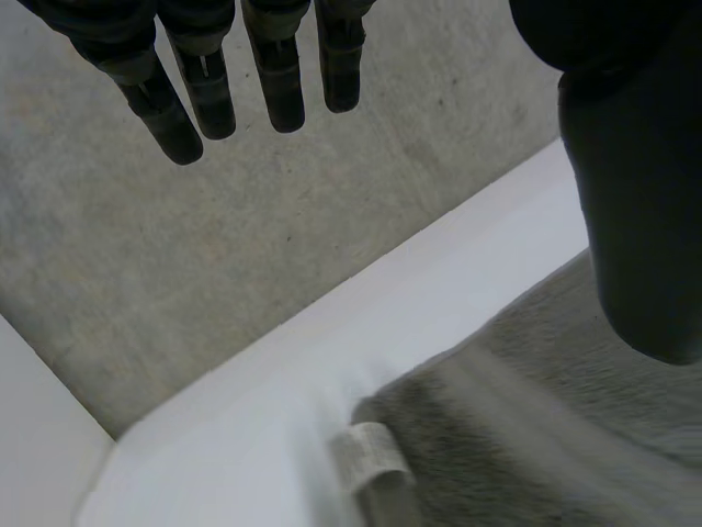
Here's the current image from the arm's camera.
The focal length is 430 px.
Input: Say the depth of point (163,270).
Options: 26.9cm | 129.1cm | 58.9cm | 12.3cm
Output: 58.9cm
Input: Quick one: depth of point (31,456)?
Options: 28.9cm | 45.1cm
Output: 45.1cm
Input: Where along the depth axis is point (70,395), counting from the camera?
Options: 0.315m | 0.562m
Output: 0.562m
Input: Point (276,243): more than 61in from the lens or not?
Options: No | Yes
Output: No
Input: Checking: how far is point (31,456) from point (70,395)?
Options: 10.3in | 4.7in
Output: 4.7in
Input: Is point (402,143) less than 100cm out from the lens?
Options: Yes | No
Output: Yes
